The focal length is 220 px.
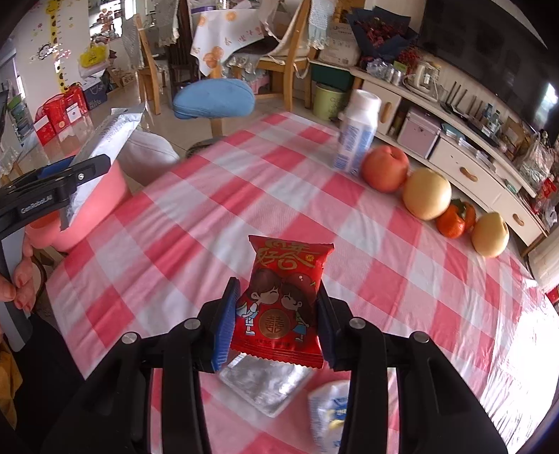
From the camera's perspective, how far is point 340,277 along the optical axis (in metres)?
0.233

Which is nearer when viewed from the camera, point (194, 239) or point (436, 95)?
point (194, 239)

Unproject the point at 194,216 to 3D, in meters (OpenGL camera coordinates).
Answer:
(-0.108, 0.013, -0.262)

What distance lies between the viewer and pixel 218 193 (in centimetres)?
29.0

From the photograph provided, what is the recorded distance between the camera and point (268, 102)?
155.5 cm

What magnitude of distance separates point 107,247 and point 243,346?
0.799 feet

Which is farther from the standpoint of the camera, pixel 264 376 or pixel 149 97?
pixel 149 97

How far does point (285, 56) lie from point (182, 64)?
2.263 ft

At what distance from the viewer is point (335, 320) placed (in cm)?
8.0

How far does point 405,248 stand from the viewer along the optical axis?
10.38 inches

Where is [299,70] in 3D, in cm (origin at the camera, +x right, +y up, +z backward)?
(13.5, 103.8, -116.7)

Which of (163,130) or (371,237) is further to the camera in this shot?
(163,130)

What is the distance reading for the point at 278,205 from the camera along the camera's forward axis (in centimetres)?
28.6

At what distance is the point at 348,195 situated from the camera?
0.313 metres

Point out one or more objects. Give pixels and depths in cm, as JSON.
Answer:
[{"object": "red wrapper", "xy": [282, 304], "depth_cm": 10.1}, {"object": "foil packet", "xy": [264, 386], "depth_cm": 15.8}, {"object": "checked tablecloth", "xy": [243, 179], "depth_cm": 31.1}, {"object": "bottle", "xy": [356, 137], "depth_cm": 28.4}]

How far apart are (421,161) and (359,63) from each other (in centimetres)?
74.0

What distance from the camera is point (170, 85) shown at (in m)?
1.295

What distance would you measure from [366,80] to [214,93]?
94.9 centimetres
